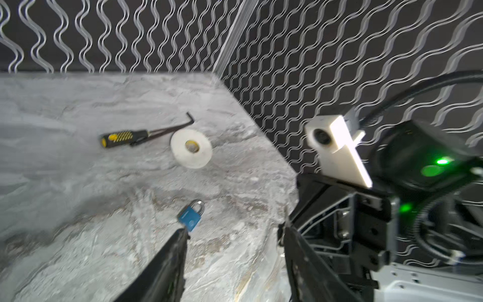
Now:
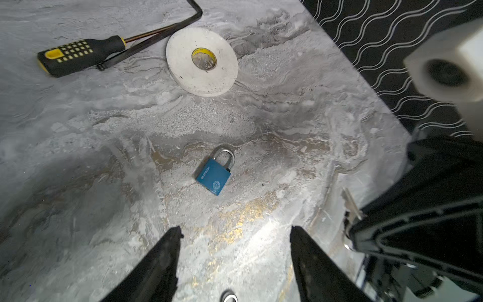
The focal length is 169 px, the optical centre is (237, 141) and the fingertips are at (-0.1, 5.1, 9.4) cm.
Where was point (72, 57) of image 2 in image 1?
[121, 139]
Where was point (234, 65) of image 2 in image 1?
[209, 151]
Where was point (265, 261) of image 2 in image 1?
[218, 285]
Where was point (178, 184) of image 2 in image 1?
[166, 221]
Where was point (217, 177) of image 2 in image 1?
[192, 218]
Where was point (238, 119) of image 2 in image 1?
[209, 184]
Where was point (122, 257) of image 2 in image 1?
[121, 267]
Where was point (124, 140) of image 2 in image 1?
[137, 189]
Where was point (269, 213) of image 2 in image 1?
[224, 249]
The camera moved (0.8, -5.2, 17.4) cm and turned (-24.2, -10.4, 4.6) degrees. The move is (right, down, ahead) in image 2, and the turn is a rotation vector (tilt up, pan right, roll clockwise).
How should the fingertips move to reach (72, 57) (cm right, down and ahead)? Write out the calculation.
In image 1: (121, 139)
Lens distortion: small
Without the rotation = (121, 139) rotated by (24.2, 10.4, -4.6) degrees = (152, 75)
Shift in x = 152 - 72 = 80 px
Pixels from centre = 152 - 237 = -85 px
Depth = (focal length * move right - pixels from centre * move ahead) / shift = (169 * 0.8 - (-85) * 17.4) / 80 = (135.2 - (-1479)) / 80 = 1614.2 / 80 = 20.2 cm
Right of the camera: about -19.8 cm
Down from the camera: about -9.3 cm
Offset = (right, down, depth) - fingertips = (-19.8, -9.3, 20.2) - (-0.1, 5.1, 9.4) = (-19.7, -14.4, 10.8) cm
Between the fingers? no
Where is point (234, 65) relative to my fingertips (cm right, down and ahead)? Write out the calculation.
In image 1: (209, 151)
Lens distortion: small, but non-square pixels can throw off triangulation
Depth by eye: about 29.8 cm
Right of the camera: about -0.5 cm
Down from the camera: about -12.5 cm
Offset = (right, down, depth) - fingertips = (-0.5, -12.5, 29.8) - (-0.1, 5.1, 9.4) = (-0.4, -17.6, 20.4) cm
Between the fingers? no
